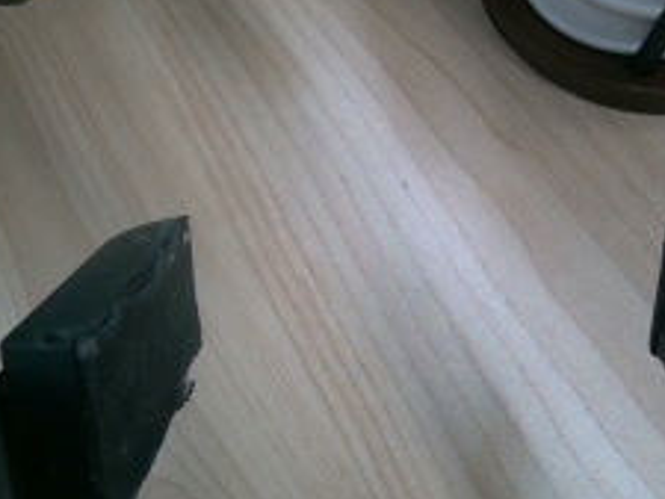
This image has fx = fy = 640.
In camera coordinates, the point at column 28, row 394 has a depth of 2.7 in.
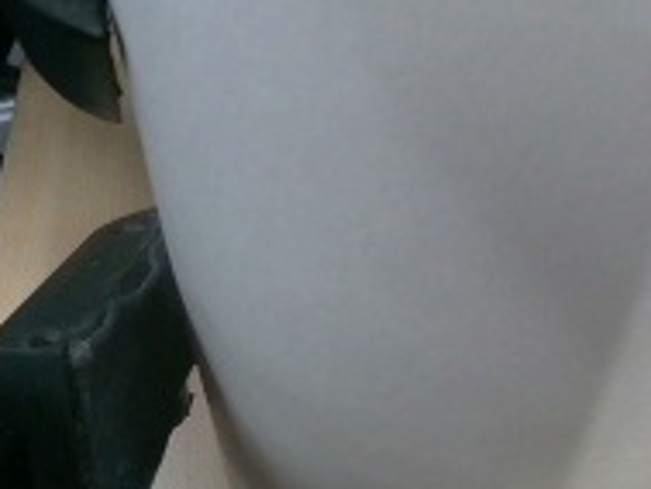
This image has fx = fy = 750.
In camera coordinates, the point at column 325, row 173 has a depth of 2.1 in.
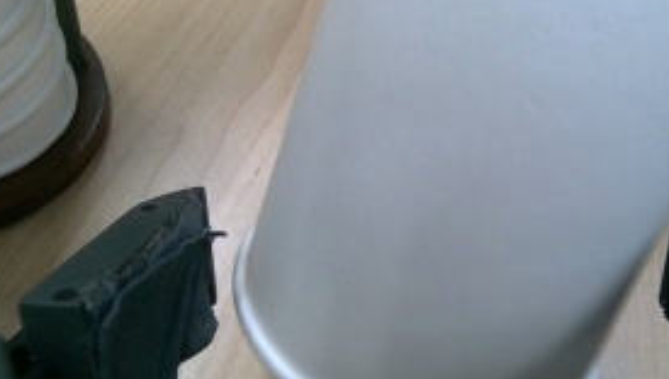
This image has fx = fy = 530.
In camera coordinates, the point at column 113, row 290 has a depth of 2.6 in.
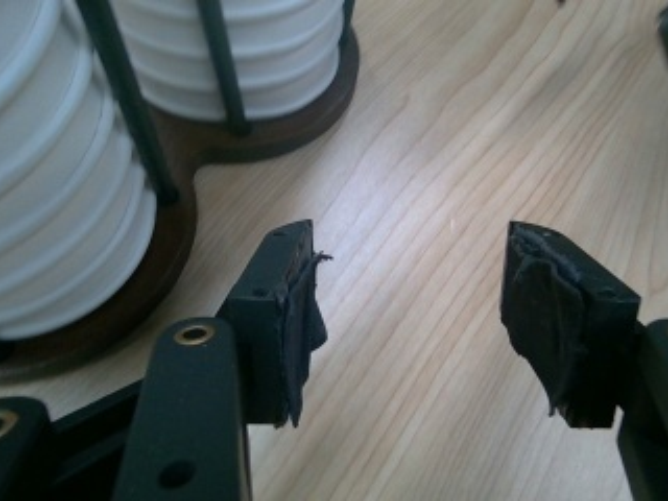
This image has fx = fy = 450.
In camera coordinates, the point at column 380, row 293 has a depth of 6.3 in.
